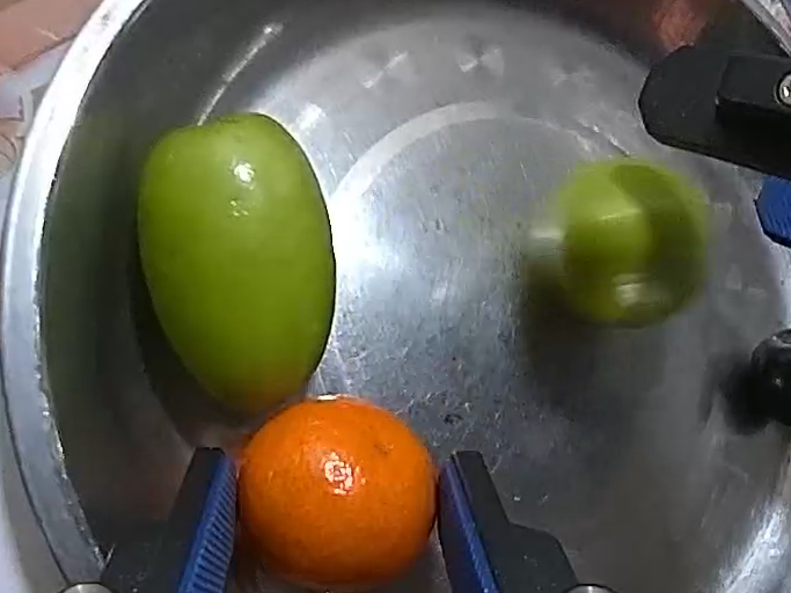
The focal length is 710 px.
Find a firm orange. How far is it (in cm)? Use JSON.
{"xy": [338, 487], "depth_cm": 11.1}
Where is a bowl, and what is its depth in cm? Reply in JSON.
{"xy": [454, 31], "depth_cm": 18.4}
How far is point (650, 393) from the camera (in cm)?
17.0
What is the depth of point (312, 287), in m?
0.128
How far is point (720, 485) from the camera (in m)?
0.166
